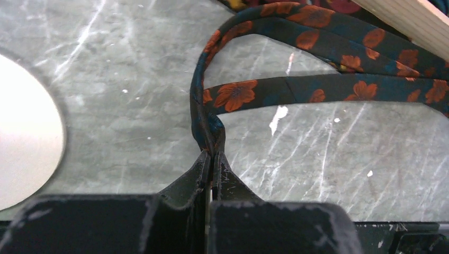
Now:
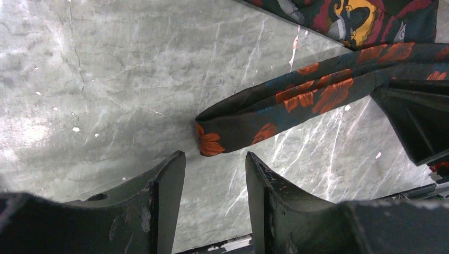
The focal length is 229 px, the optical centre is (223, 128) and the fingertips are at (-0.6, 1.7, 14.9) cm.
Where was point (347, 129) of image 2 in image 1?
[337, 140]
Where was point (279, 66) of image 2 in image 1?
[278, 74]
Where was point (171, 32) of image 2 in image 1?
[201, 35]
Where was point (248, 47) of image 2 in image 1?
[254, 55]
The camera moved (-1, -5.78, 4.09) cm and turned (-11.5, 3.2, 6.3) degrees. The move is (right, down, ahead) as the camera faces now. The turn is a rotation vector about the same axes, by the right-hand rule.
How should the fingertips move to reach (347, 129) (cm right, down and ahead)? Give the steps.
Same point in image 1: (337, 140)
Lens distortion: small
Without the rotation = (337, 140) rotated by (11.5, -3.2, -6.3) degrees = (321, 82)
Parallax in y = 82 − 129 = -47 px
Pixels from centre = 82 − 128 = -46 px
Depth = (focal length × move down − pixels from centre × move ahead) ÷ parallax = (229 × (-5.78) − (-46) × 4.09) ÷ (-47) = (-1323.62 − (-188.14)) ÷ (-47) = -1135.48 ÷ (-47) = 24.2 cm
Right of the camera = (x − centre x) × depth ÷ focal length = (347 − 223) × 24.2 ÷ 229 = 13.1 cm
Down from the camera = (y − centre y) × depth ÷ focal length = (129 − 128) × 24.2 ÷ 229 = 0.1 cm
From the fingertips = (right, down, depth) − fingertips = (13.1, 0.1, 24.2) − (-0.6, 1.7, 14.9) = (13.7, -1.6, 9.3) cm
Between the fingers? no
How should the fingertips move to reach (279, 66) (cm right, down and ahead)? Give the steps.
Same point in image 1: (278, 74)
Lens distortion: small
Without the rotation = (278, 74) rotated by (11.5, -3.2, -6.3) degrees = (259, 18)
Parallax in y = 18 − 66 = -48 px
Pixels from centre = 18 − 128 = -110 px
Depth = (focal length × move down − pixels from centre × move ahead) ÷ parallax = (229 × (-5.78) − (-110) × 4.09) ÷ (-48) = (-1323.62 − (-449.9)) ÷ (-48) = -873.72 ÷ (-48) = 18.2 cm
Right of the camera = (x − centre x) × depth ÷ focal length = (279 − 223) × 18.2 ÷ 229 = 4.5 cm
Down from the camera = (y − centre y) × depth ÷ focal length = (66 − 128) × 18.2 ÷ 229 = -4.9 cm
From the fingertips = (right, down, depth) − fingertips = (4.5, -4.9, 18.2) − (-0.6, 1.7, 14.9) = (5.1, -6.6, 3.3) cm
Between the fingers? no
